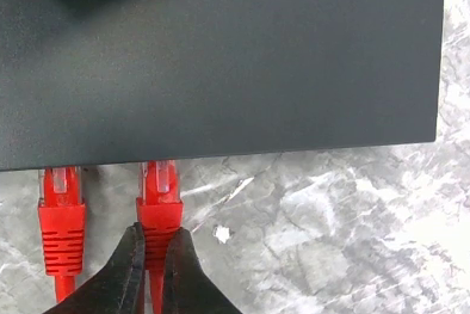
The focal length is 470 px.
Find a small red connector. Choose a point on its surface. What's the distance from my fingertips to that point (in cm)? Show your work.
Where the fingertips would meet: pixel (157, 240), depth ≈ 14.9 cm
Small red connector: pixel (61, 204), depth ≈ 13.7 cm
Ahead = object depth - fingertip depth = 13.7 - 14.9 = -1.2 cm
Right of the fingertips ≈ -2.8 cm
Down from the fingertips ≈ -1.2 cm
Straight-line distance = √(ahead² + right² + down²) = √((-1.2)² + (-2.8)² + (-1.2)²) = 3.3 cm
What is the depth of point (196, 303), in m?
0.085
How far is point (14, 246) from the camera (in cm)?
14.8
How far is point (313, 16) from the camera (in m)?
0.129
